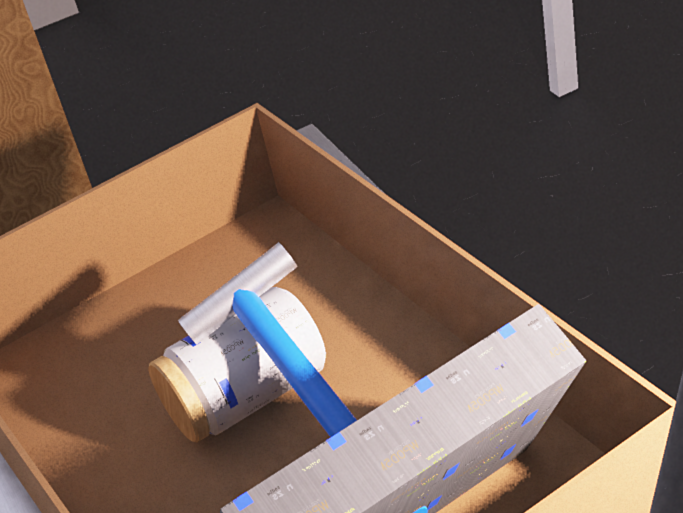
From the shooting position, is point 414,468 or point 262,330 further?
point 262,330

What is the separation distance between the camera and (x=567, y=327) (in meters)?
1.03

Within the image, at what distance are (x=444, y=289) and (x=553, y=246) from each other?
137.5cm

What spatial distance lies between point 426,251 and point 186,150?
0.987ft

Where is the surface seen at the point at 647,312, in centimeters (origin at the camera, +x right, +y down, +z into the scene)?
(55.0, 10.1, 234.1)

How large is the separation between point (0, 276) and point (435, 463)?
22.49 inches

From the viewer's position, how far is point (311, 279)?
131.4 centimetres

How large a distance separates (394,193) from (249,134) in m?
1.39

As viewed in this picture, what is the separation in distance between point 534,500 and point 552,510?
146 mm

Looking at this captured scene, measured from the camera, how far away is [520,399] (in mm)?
910

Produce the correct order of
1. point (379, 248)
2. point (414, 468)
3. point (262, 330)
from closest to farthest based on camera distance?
point (414, 468)
point (262, 330)
point (379, 248)

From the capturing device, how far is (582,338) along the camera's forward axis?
40.13 inches

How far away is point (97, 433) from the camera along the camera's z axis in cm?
119.9

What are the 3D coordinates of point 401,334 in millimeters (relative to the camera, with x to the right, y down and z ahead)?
(57, 73, 1230)

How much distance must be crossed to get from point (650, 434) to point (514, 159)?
1.86 metres

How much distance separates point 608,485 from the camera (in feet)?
3.08

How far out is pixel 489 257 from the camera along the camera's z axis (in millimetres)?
2532

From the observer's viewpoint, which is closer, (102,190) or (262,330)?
(262,330)

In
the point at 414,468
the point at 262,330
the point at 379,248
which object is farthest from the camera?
the point at 379,248

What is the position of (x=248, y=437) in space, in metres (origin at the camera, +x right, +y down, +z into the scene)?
(-0.083, 0.161, 1.162)

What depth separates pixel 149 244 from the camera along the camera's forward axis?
136.3 centimetres

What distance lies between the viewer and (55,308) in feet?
4.37

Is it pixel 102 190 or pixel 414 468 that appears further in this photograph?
pixel 102 190
